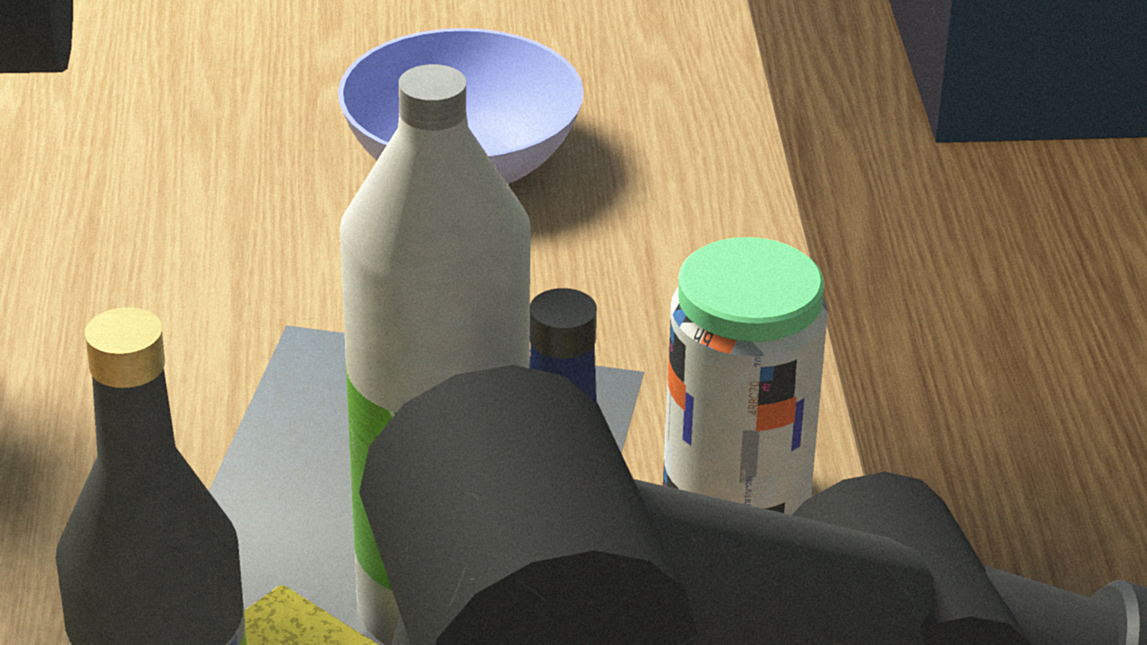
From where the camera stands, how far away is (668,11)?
6.049 feet

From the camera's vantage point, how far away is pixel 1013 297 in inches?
125.52

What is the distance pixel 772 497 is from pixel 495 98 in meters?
0.445

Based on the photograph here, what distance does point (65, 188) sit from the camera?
1.656m

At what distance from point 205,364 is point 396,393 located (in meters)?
0.316

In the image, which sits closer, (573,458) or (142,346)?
(573,458)

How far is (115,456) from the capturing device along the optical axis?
106.0 cm

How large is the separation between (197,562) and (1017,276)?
225.6cm

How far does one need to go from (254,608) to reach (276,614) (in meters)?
0.012

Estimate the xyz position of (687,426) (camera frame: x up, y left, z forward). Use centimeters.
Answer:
(-5.4, -5.9, 135.9)

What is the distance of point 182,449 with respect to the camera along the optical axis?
1453 millimetres

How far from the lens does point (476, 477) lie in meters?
0.662

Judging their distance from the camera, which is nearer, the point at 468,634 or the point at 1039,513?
the point at 468,634

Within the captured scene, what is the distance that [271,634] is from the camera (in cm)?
129.8

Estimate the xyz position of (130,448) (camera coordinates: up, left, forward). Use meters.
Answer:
(-0.050, 0.177, 1.056)

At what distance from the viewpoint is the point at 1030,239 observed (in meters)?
3.287

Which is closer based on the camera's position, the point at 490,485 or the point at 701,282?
the point at 490,485
